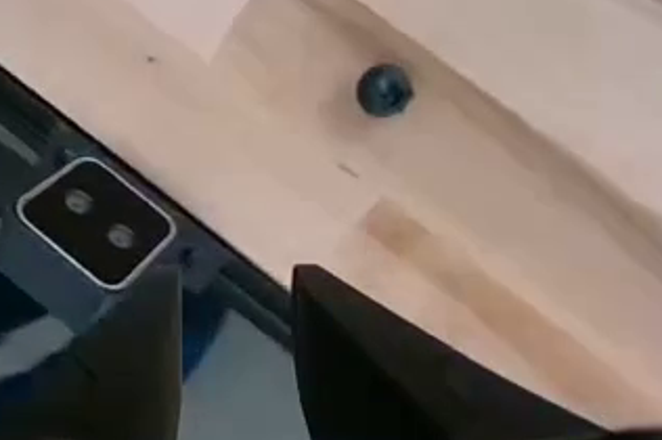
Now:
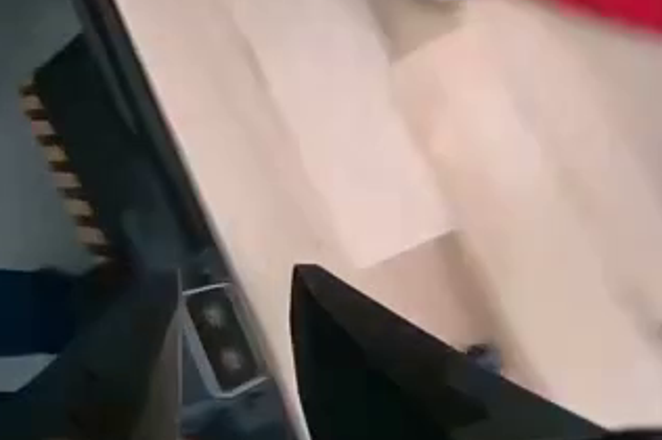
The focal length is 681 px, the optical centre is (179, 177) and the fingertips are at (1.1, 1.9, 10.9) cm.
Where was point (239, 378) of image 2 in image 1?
[137, 252]
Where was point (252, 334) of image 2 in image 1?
[145, 192]
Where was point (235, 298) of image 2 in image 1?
[112, 167]
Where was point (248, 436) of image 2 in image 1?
[202, 296]
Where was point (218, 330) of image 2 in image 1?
[86, 215]
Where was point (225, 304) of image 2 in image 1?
[90, 183]
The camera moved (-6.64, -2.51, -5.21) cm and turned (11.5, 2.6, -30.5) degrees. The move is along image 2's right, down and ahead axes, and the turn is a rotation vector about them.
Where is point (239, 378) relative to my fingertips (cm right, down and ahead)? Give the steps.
Same point in image 1: (137, 252)
Lens distortion: small
Corrected for the turn = (137, 252) rotated by (-11.5, -2.6, 30.5) degrees = (35, 347)
Disparity in x = 35 - 239 = -204 px
Pixels from centre = 35 - 179 = -144 px
Depth = (focal length * move right - pixels from centre * move ahead) / disparity = (681 * (-6.64) - (-144) * (-5.21)) / (-204) = (-4521.84 - 750.24) / (-204) = -5272.08 / (-204) = 25.8 cm
Right of the camera = (x - centre x) * depth / focal length = (239 - 179) * 25.8 / 681 = 2.3 cm
Down from the camera = (y - centre y) * depth / focal length = (378 - 177) * 25.8 / 681 = 7.6 cm
From the fingertips = (right, down, depth) - fingertips = (2.3, 7.6, 25.8) - (1.1, 1.9, 10.9) = (1.2, 5.7, 14.9) cm
If I closed now, would that point be between the fingertips? no
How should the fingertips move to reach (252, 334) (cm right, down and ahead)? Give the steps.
Same point in image 1: (145, 192)
Lens distortion: small
Corrected for the turn = (145, 192) rotated by (-11.5, -2.6, 30.5) degrees = (75, 297)
Disparity in x = 75 - 252 = -177 px
Pixels from centre = 75 - 179 = -104 px
Depth = (focal length * move right - pixels from centre * move ahead) / disparity = (681 * (-6.64) - (-104) * (-5.21)) / (-177) = (-4521.84 - 541.84) / (-177) = -5063.68 / (-177) = 28.6 cm
Right of the camera = (x - centre x) * depth / focal length = (252 - 179) * 28.6 / 681 = 3.1 cm
Down from the camera = (y - centre y) * depth / focal length = (334 - 177) * 28.6 / 681 = 6.6 cm
From the fingertips = (right, down, depth) - fingertips = (3.1, 6.6, 28.6) - (1.1, 1.9, 10.9) = (2.0, 4.7, 17.7) cm
If I closed now, would that point be between the fingertips? no
